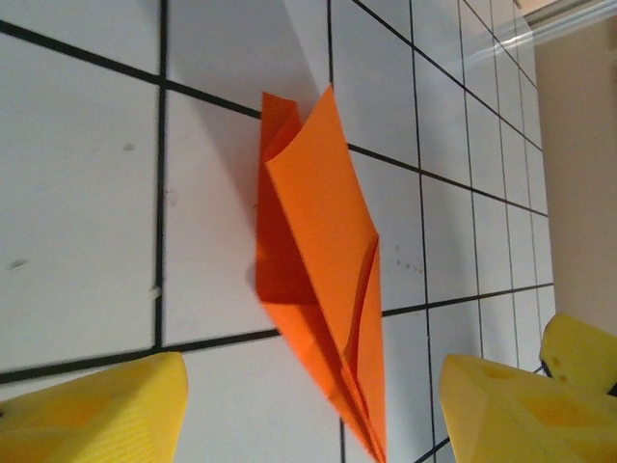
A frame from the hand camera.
[request] Does the ray from the fingers go within 0.04 m of the paper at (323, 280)? (Y/N)
[reply] Y
[request] Quick check: fingertips to the paper, along the approach axis, how far?
[reply] 0.066 m
